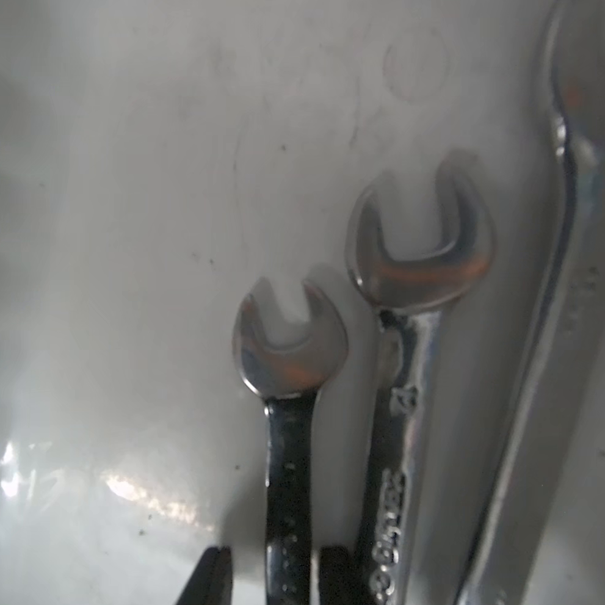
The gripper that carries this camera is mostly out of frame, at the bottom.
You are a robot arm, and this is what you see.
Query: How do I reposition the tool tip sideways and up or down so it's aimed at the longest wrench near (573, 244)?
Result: 5.9 centimeters to the right and 6.9 centimeters up, then it's aligned.
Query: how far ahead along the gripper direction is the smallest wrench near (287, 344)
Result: 1.4 centimeters forward.
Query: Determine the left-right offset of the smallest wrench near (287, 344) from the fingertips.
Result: Should be 0.7 centimeters to the right.
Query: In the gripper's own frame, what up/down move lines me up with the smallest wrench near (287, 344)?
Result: The up/down offset of the smallest wrench near (287, 344) from the tool axis, in the end effector's frame, is 4.9 centimeters up.
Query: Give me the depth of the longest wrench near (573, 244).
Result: I'd estimate 7.6 centimeters.
